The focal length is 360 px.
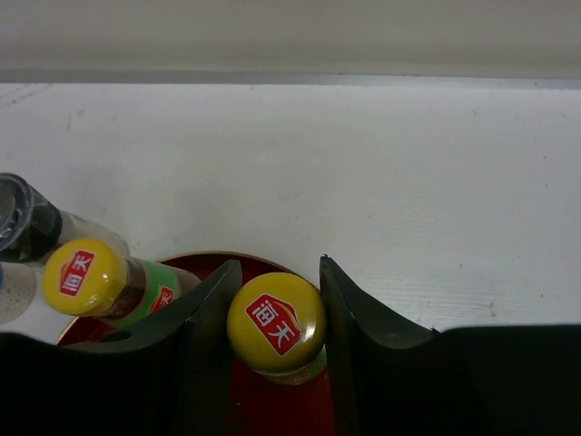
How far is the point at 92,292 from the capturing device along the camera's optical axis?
0.145m

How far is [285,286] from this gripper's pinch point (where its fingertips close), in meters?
0.034

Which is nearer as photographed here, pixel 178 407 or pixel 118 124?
pixel 178 407

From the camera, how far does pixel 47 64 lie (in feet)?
1.578

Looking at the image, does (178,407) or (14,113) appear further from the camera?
(14,113)

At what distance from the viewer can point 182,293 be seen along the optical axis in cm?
20.6

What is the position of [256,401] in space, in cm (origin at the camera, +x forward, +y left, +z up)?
(29.7, 3.0, -15.1)

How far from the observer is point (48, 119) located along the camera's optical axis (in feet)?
1.435

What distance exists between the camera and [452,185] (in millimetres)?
355

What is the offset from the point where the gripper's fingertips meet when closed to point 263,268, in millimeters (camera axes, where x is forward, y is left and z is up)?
(172, 20, -23)

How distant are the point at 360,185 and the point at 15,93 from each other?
1.511ft

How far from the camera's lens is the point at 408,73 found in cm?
41.7

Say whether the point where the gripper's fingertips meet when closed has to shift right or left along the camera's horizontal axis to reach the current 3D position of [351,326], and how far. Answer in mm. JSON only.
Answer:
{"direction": "right", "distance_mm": 18}

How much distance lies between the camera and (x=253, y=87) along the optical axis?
0.426 m

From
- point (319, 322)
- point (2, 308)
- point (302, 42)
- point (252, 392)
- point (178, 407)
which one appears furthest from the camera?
point (302, 42)

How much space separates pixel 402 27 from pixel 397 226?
215mm

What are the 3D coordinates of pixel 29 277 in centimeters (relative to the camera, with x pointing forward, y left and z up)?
(35.1, 26.1, -5.6)

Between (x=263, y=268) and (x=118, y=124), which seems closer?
(x=263, y=268)

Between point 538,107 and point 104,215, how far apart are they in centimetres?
48.0

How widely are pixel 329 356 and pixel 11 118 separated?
0.522 m

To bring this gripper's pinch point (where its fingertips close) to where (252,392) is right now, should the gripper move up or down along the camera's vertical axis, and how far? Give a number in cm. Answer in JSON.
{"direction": "down", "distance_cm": 12.5}

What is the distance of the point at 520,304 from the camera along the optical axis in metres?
0.308

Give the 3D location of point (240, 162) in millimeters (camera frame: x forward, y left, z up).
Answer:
(388, 56, 64)

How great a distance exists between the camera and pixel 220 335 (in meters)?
0.105

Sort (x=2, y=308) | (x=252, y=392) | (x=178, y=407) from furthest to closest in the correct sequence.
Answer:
1. (x=2, y=308)
2. (x=252, y=392)
3. (x=178, y=407)

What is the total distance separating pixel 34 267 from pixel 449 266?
35.1cm
